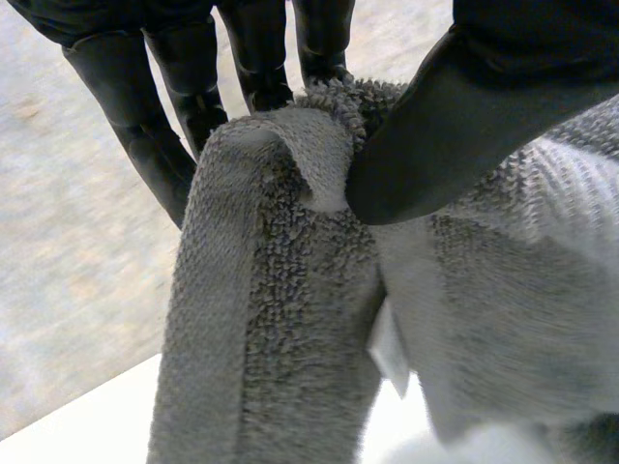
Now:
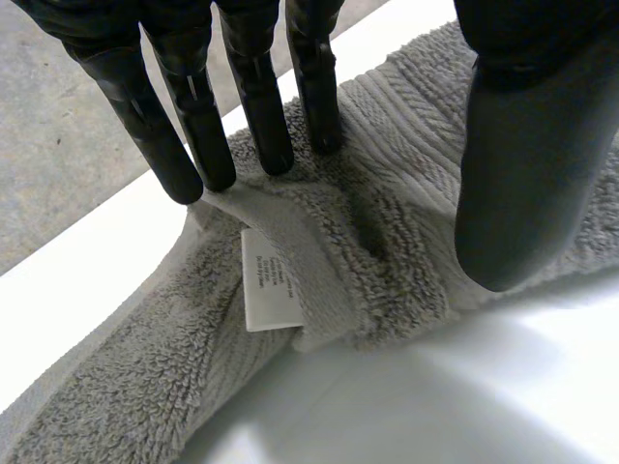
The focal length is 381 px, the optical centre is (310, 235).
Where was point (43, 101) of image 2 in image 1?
[157, 253]
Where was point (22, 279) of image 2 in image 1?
[100, 415]
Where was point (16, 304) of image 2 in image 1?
[90, 448]
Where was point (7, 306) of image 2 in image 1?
[82, 448]
